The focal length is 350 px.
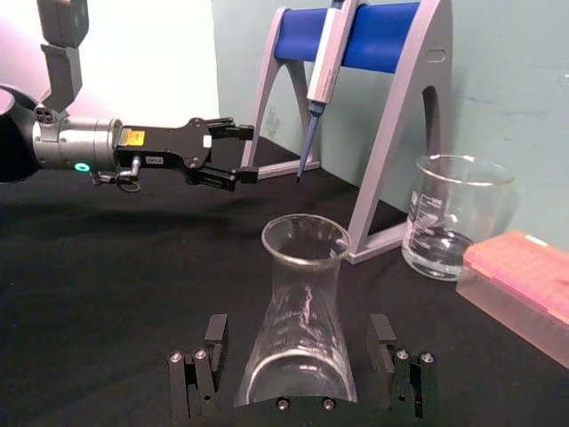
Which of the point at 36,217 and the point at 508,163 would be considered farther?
the point at 36,217

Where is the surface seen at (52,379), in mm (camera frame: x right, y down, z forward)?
(-175, 126, 263)

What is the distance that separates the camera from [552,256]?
33.1cm

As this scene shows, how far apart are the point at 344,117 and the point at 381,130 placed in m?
0.254

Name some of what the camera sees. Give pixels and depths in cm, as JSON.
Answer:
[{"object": "flask", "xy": [300, 320], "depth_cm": 17.5}]

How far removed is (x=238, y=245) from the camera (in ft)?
1.412

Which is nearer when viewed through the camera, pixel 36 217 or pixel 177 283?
pixel 177 283

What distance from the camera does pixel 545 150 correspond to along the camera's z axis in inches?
13.66

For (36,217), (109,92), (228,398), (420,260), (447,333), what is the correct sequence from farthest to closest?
(109,92), (36,217), (420,260), (447,333), (228,398)

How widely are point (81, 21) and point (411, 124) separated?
393 mm

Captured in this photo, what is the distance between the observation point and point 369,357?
0.952ft

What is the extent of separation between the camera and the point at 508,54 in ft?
1.168

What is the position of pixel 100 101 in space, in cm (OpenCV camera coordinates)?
(-50.7, -31.3, 97.1)

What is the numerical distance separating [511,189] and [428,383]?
1.107ft

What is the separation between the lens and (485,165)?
14.81 inches

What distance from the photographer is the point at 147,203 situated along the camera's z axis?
53.4 cm

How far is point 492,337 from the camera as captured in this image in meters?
0.310

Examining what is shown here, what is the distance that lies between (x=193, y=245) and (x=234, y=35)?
2.234ft
